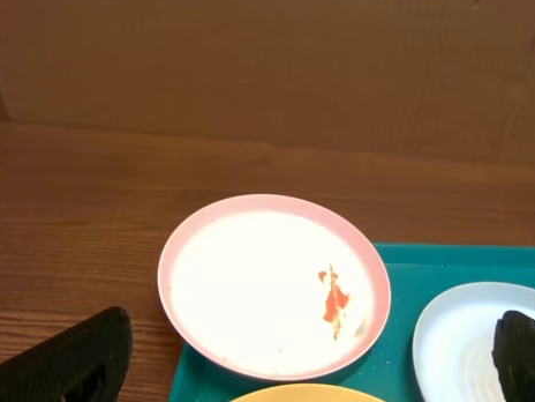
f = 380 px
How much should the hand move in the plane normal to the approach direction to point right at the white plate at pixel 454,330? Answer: 4.4 in to the right, 6.0 in down
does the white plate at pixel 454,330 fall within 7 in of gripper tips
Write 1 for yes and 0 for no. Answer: 0
